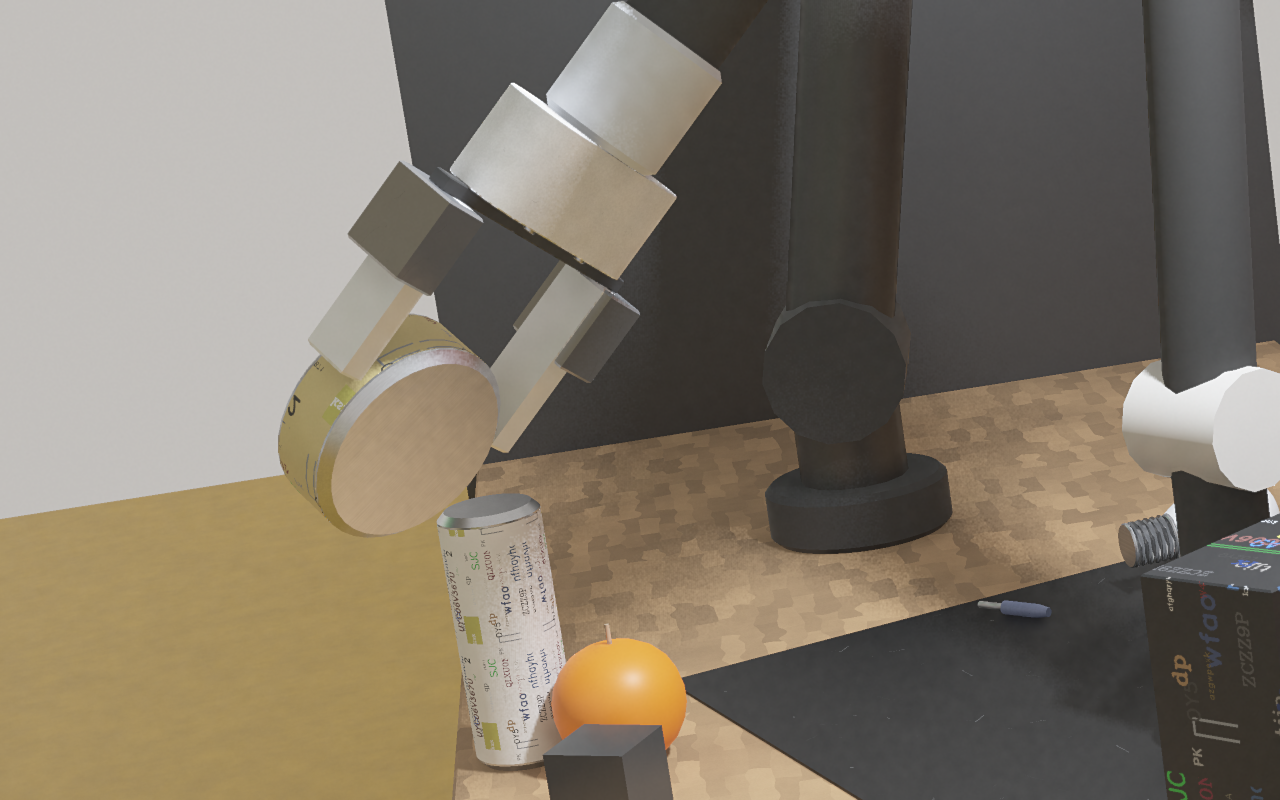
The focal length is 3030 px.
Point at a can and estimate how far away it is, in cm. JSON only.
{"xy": [391, 431], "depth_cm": 114.4}
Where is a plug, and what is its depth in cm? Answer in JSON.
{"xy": [1018, 608], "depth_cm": 166.0}
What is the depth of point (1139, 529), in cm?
165.3
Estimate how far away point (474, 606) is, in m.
1.522
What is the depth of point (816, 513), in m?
1.849
